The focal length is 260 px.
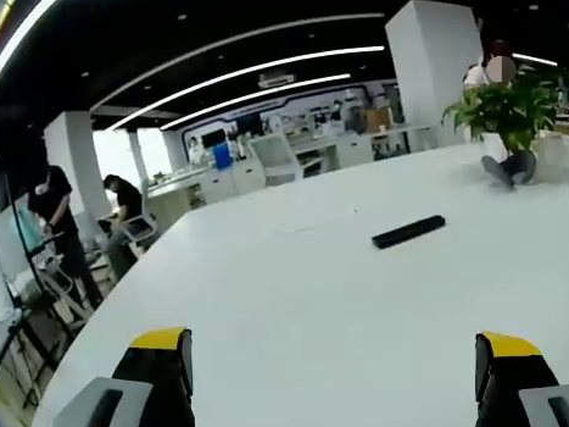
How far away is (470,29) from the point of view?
6.428 feet

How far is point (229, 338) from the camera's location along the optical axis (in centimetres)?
32.4

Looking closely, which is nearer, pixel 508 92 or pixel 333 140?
pixel 508 92

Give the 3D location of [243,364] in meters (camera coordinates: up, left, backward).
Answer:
(-0.180, 0.058, -0.273)

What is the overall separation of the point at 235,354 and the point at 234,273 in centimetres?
21.7

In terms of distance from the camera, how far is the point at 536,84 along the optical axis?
0.397m

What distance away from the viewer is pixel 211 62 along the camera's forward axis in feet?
12.334

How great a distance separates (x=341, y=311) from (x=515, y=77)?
81.1 cm

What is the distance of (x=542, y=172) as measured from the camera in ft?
1.389

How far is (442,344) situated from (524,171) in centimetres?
58.8

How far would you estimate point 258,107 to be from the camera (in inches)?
206.84

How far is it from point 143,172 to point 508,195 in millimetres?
5723

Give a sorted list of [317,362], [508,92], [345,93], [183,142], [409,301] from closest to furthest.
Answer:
[317,362], [409,301], [508,92], [345,93], [183,142]

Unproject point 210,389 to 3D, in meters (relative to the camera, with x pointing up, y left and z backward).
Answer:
(-0.201, 0.098, -0.240)

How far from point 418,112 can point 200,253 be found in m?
3.244

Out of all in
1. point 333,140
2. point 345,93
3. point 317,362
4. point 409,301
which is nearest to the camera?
point 317,362

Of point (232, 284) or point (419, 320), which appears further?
point (232, 284)

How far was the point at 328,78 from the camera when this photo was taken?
494.6 cm

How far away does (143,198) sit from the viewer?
7.537 ft

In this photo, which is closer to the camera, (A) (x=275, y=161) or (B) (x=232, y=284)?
(B) (x=232, y=284)

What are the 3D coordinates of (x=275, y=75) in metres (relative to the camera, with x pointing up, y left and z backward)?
(2.982, 0.303, -5.054)

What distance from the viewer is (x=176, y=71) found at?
11.815 feet

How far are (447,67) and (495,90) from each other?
2.565m
